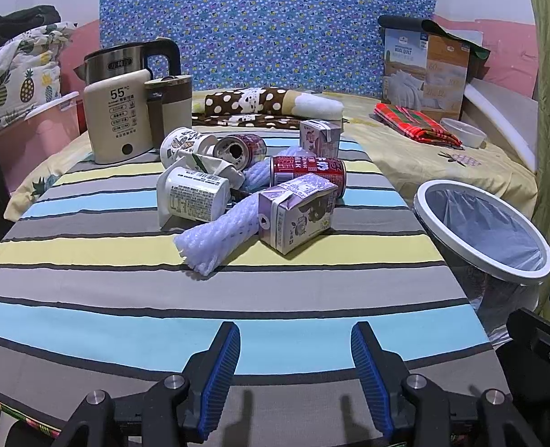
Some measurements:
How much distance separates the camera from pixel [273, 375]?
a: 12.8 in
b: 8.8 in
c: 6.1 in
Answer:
c
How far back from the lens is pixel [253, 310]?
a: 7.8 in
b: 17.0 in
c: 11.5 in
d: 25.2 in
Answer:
a
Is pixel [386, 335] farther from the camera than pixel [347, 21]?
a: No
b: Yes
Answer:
a
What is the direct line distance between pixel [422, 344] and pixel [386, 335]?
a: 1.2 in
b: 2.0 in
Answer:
a
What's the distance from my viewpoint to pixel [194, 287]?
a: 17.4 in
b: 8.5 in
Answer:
b
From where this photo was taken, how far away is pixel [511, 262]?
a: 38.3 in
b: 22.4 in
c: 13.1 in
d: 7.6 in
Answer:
c
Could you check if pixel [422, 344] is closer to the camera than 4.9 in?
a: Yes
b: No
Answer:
b
